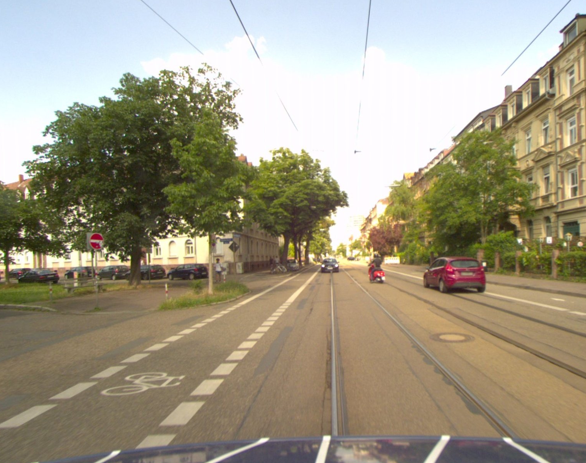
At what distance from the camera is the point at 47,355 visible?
721cm

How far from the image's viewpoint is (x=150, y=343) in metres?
7.59

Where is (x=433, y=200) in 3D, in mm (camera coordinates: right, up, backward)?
(11371, 2411, -27395)

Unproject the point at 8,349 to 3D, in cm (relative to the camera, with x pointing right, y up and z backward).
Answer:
(-600, -255, -799)

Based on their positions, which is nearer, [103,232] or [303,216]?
[103,232]

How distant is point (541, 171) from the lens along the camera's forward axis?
26.7 m

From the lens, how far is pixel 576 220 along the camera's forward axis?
2266 centimetres

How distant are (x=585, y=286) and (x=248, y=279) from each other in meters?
22.5

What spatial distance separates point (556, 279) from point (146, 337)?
1793 centimetres

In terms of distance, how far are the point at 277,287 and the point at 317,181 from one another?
1390cm

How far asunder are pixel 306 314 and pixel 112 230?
16753mm

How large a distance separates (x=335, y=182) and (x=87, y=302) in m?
23.9

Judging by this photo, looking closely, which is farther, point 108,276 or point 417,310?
point 108,276

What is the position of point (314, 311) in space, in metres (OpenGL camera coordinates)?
(0.72, -2.49, -10.67)

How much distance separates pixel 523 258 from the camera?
62.3ft

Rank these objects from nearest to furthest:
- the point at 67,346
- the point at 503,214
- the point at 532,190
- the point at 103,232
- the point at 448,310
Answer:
the point at 67,346, the point at 448,310, the point at 103,232, the point at 503,214, the point at 532,190

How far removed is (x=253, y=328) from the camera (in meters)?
8.43

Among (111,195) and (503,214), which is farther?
(503,214)

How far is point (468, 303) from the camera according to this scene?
33.8 ft

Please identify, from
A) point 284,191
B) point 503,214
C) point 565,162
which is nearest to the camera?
point 565,162

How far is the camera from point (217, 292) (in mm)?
17008

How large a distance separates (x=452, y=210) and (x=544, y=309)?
19.2 m

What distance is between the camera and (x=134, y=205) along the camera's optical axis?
2127cm
